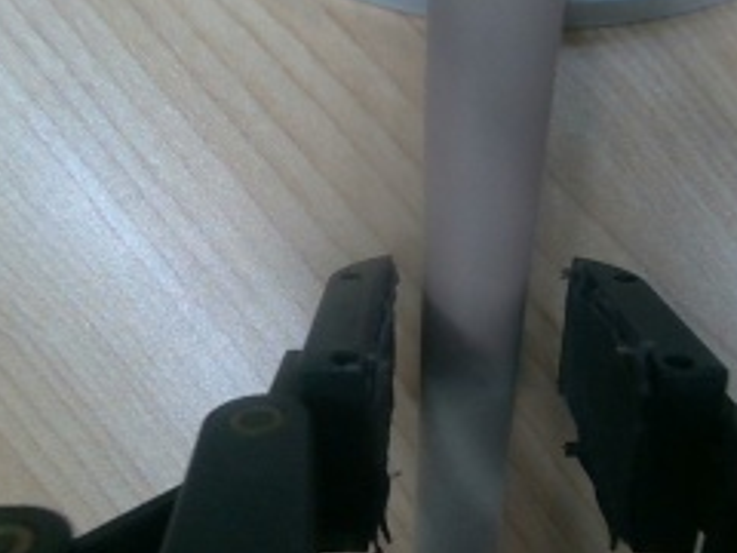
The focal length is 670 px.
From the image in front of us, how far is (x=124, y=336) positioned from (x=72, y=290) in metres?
0.013

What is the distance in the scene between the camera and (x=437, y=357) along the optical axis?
8.7cm

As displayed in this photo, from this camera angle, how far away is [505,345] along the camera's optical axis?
8.5 cm

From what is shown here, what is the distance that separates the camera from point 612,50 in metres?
0.118

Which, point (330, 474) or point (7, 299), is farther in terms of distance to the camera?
point (7, 299)

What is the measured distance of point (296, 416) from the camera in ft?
0.232

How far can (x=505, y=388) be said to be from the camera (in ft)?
0.288

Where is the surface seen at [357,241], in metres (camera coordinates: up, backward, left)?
(0.006, -0.122, 0.002)

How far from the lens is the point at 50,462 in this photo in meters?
0.127

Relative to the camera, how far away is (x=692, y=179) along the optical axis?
0.118 metres

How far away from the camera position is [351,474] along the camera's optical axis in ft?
0.246

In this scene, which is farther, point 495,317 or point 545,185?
point 545,185

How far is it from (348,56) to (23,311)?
0.249 feet

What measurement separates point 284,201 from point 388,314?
0.043 m

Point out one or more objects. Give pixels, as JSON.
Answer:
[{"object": "rod", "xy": [486, 149]}]

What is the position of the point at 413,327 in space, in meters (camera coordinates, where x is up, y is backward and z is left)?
(-0.008, -0.110, -0.008)

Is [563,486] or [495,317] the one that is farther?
[563,486]
